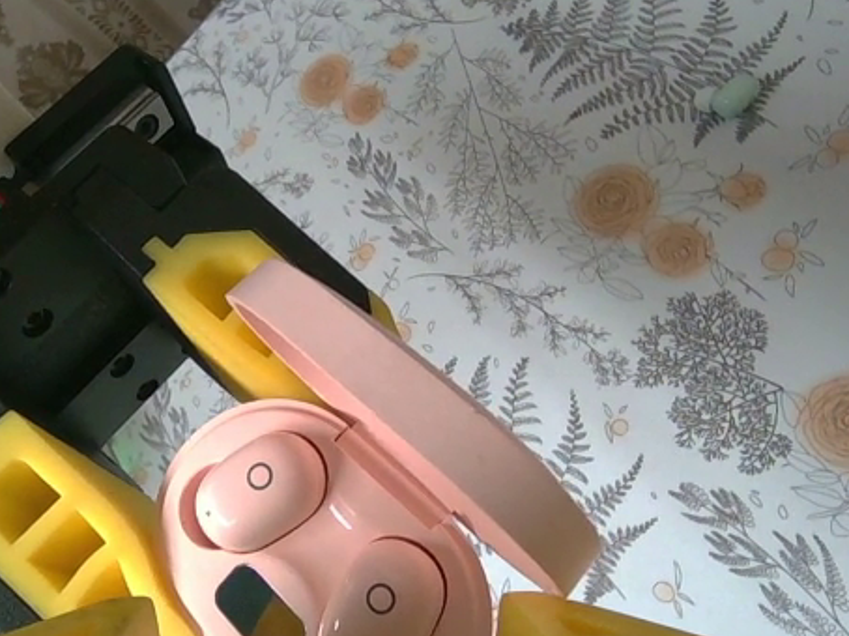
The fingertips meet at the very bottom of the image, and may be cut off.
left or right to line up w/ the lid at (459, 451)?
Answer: For the lid at (459, 451), it's right.
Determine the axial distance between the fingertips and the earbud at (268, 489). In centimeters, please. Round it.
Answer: 2 centimeters or so.
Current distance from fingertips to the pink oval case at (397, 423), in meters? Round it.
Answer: roughly 0.03 meters
